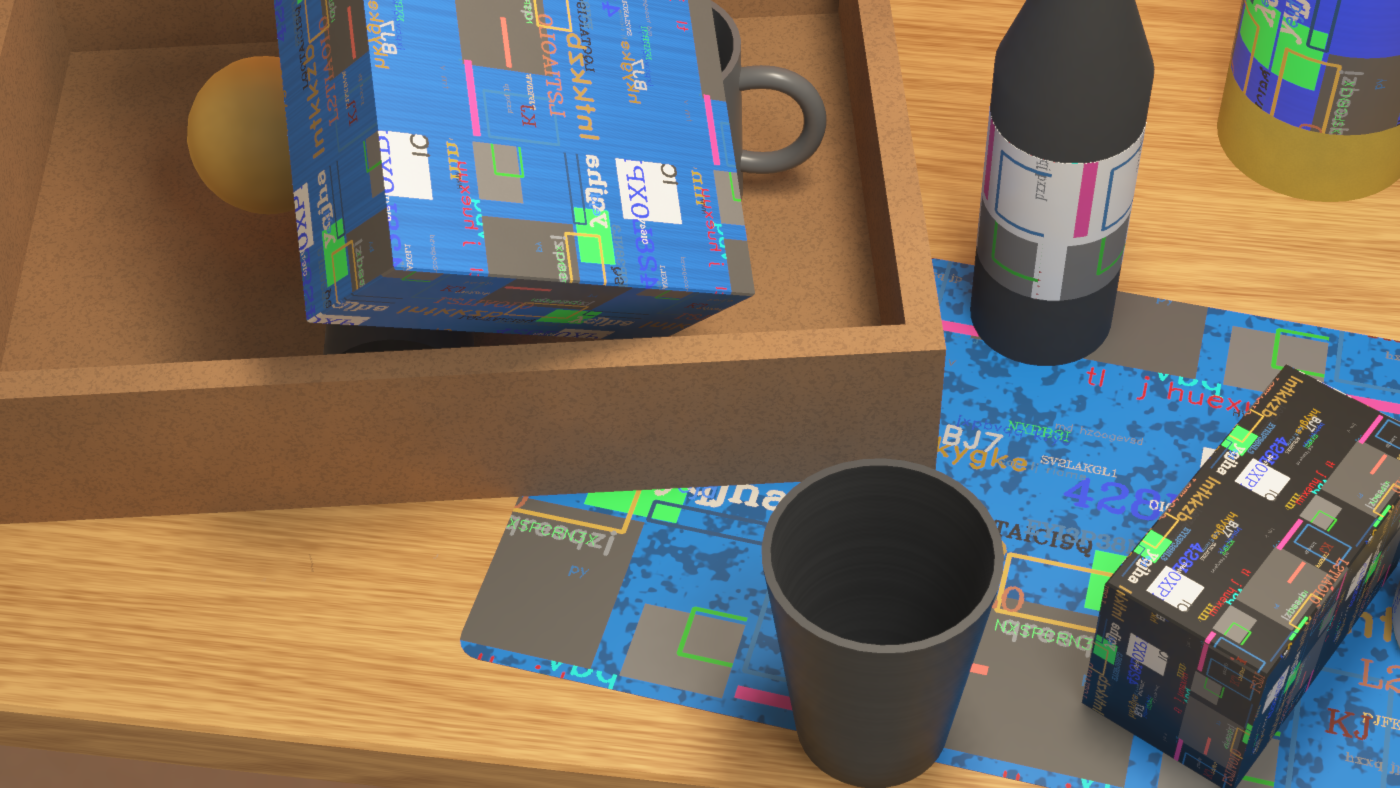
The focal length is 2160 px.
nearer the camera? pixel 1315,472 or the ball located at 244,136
Pixel 1315,472

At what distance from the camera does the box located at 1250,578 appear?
Roughly 736mm

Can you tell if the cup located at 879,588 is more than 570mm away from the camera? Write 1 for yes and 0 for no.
1

